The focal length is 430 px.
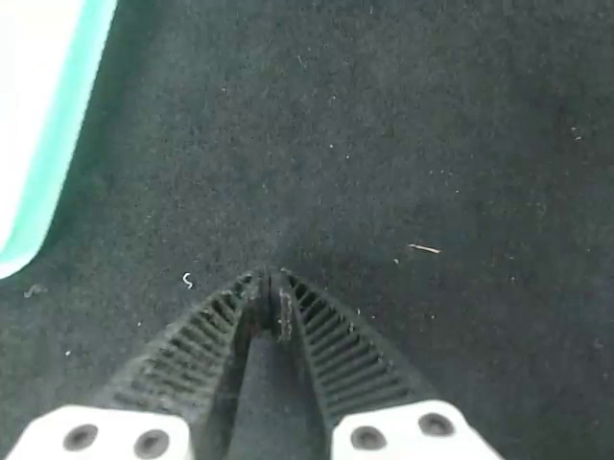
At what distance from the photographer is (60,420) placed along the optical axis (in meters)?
0.076

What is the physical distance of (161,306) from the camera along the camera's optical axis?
0.138m

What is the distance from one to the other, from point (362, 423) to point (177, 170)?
0.319 feet

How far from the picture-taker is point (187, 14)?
0.145 m

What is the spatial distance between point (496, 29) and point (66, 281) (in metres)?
0.164

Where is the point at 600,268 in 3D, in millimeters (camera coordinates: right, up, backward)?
(98, -15, -143)

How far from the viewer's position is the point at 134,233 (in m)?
0.139

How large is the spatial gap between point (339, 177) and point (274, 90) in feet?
0.118

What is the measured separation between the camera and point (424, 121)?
0.145m

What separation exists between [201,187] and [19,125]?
6.0cm

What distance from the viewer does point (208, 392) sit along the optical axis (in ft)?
0.282

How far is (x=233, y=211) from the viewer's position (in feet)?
0.462

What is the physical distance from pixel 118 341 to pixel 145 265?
2.5 cm

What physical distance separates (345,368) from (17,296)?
0.351 ft

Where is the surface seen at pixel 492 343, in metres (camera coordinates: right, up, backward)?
(0.061, -0.038, -0.140)

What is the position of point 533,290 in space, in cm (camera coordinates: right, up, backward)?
(7.5, -2.2, -14.2)

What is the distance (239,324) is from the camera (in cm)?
10.8

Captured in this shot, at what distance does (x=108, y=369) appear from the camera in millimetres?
136
